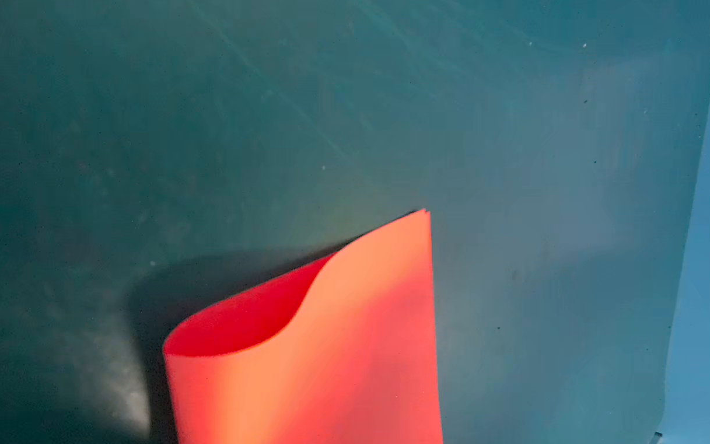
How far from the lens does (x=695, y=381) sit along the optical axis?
566mm

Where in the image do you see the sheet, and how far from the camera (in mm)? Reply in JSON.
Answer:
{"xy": [312, 404], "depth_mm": 93}

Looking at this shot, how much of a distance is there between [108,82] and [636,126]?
12.93 inches

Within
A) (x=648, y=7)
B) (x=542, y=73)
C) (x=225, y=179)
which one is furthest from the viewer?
(x=648, y=7)

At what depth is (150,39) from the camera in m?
0.064

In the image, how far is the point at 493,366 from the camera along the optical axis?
17.9 cm

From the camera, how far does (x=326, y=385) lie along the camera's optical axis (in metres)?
0.097

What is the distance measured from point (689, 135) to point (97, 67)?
20.86 inches

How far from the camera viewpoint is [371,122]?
0.108 metres

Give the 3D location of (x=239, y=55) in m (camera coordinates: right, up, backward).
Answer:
(-0.023, 0.030, -0.078)

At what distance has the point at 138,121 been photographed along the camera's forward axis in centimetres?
6.3

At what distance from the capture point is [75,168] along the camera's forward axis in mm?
55

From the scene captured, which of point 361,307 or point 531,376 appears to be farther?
point 531,376

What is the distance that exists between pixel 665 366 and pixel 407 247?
589 mm

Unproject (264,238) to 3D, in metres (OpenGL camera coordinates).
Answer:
(-0.020, -0.004, -0.084)

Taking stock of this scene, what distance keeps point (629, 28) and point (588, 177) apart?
8.3 cm

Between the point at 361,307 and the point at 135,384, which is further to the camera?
the point at 361,307

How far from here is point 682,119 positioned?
41.6cm
